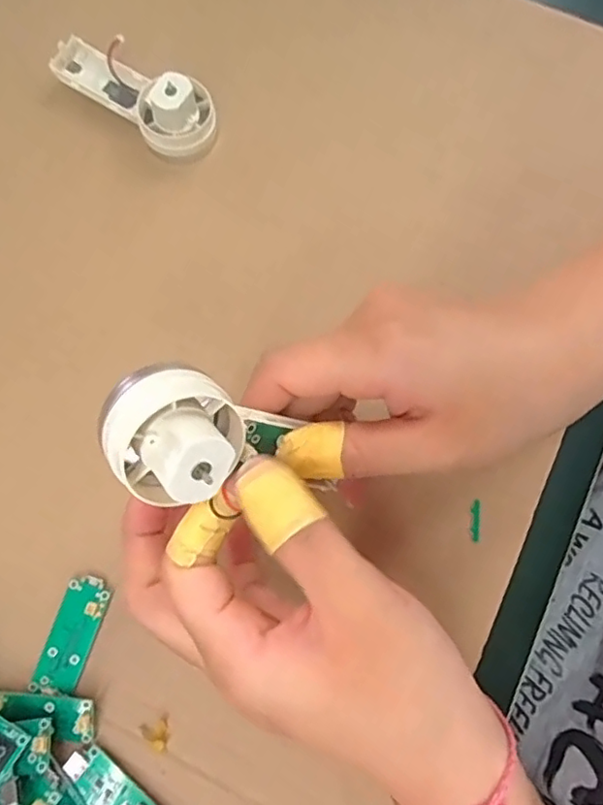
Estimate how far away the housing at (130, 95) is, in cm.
30.8
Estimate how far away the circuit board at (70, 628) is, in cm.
25.1
